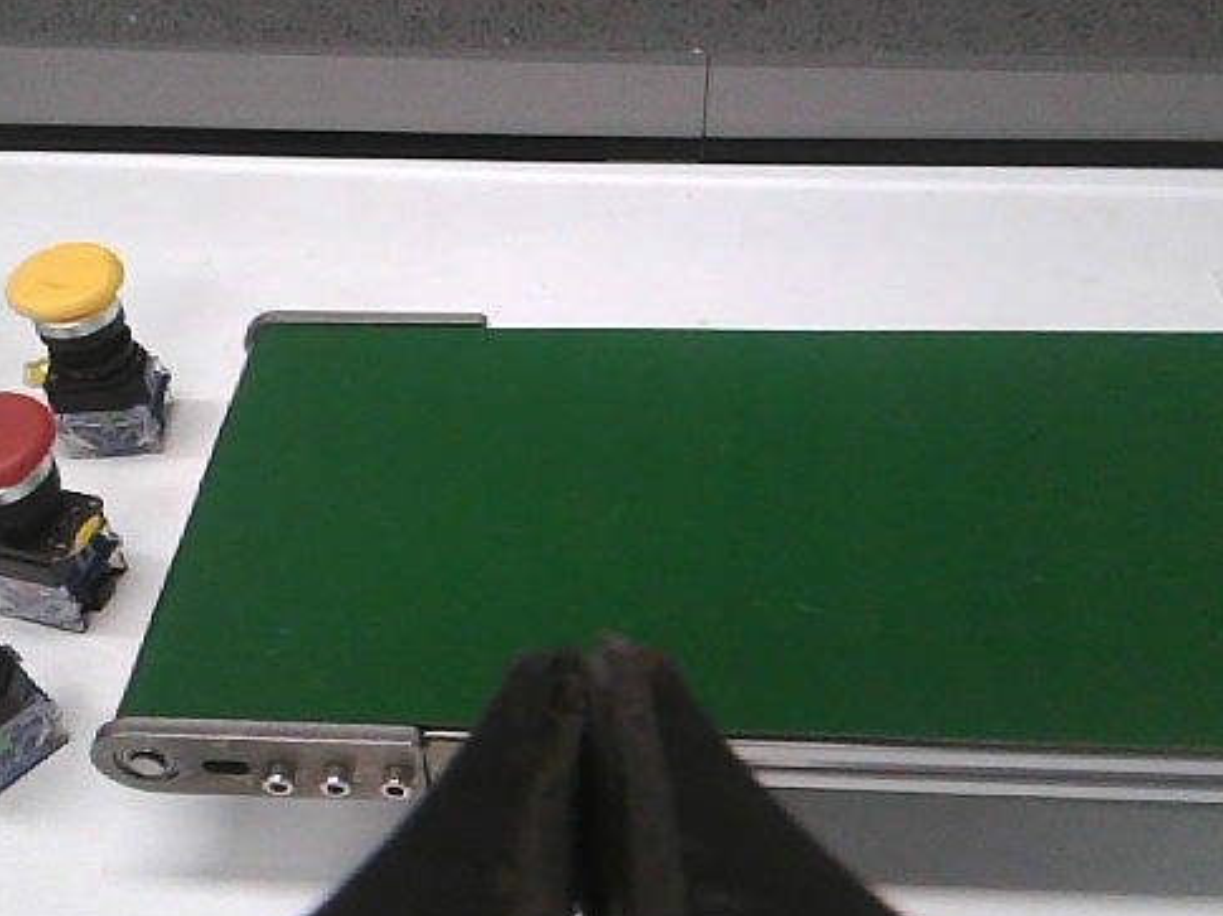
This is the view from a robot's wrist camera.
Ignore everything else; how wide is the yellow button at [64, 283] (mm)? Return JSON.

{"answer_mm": 36}

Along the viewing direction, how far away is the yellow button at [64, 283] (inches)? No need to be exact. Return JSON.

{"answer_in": 16}

